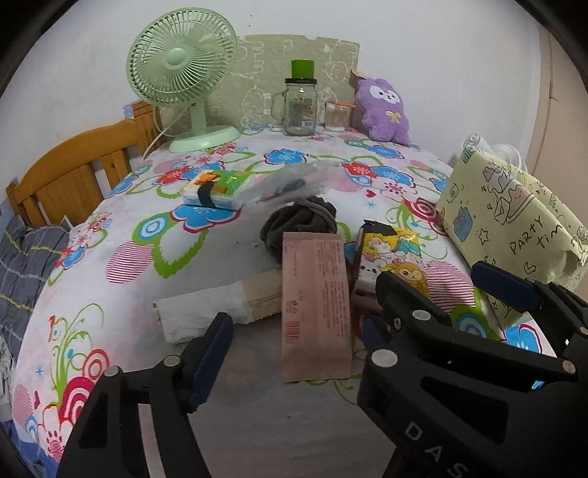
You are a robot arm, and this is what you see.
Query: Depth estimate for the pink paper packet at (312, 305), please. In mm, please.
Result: About 126 mm from the camera.
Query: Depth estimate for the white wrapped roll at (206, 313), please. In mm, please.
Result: About 124 mm from the camera.
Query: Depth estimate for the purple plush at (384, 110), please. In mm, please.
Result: About 448 mm from the camera.
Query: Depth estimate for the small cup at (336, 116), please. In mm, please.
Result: About 494 mm from the camera.
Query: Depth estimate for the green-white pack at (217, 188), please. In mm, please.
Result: About 220 mm from the camera.
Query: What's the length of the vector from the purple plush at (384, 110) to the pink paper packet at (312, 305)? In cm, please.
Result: They're about 55.1 cm apart.
